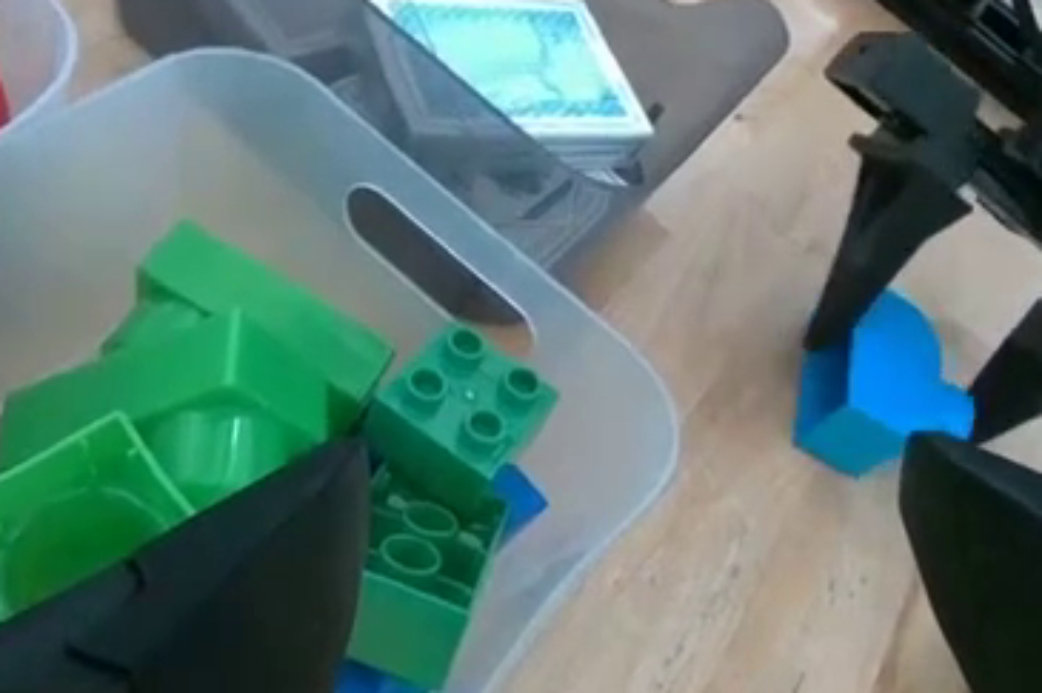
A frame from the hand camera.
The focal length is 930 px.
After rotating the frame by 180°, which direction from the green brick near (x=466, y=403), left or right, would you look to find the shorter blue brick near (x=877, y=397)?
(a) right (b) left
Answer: b
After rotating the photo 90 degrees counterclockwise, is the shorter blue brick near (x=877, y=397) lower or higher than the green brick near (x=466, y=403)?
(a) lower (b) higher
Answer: b
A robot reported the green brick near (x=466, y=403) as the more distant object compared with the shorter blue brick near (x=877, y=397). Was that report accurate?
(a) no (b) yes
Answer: a
